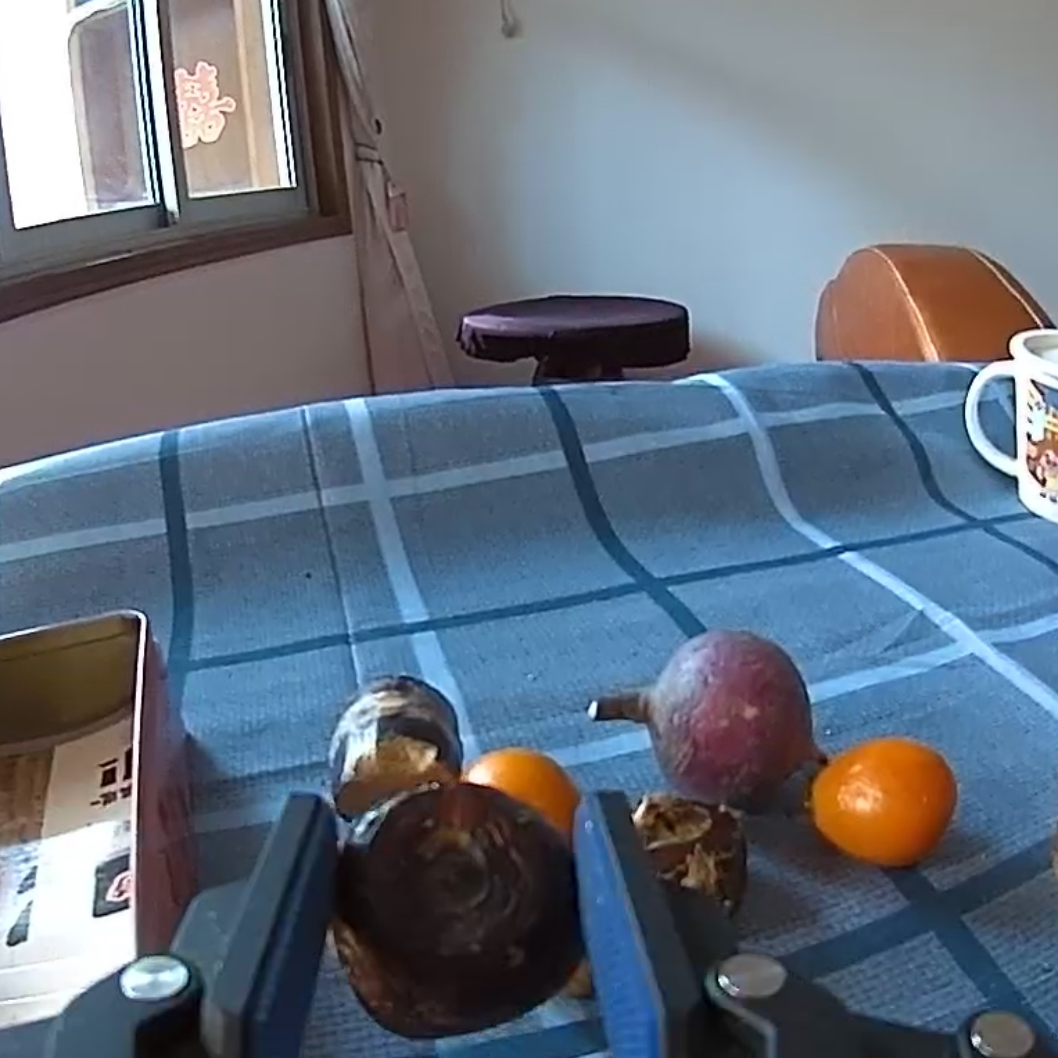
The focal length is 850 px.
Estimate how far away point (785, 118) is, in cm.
203.3
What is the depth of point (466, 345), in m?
2.095
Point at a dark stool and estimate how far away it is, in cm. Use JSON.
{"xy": [576, 333], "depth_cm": 199.5}
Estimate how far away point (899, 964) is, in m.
0.180
